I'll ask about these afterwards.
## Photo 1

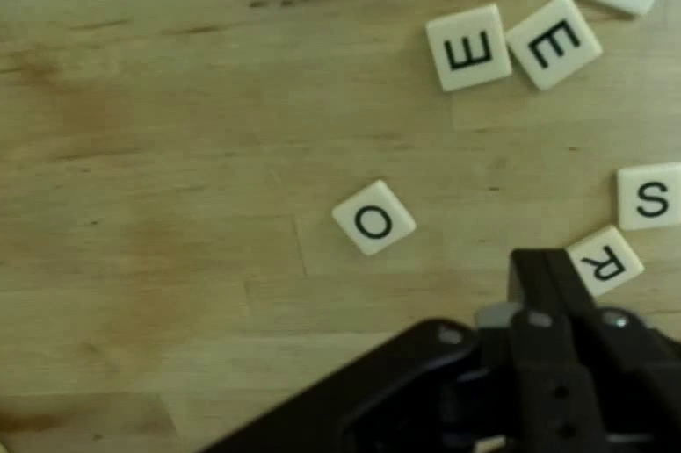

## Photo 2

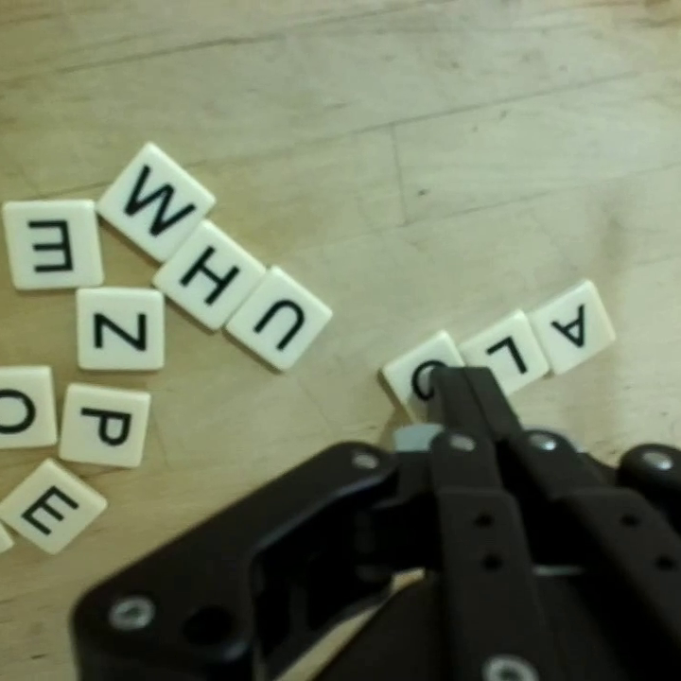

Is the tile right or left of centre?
Left
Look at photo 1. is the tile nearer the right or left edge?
Right
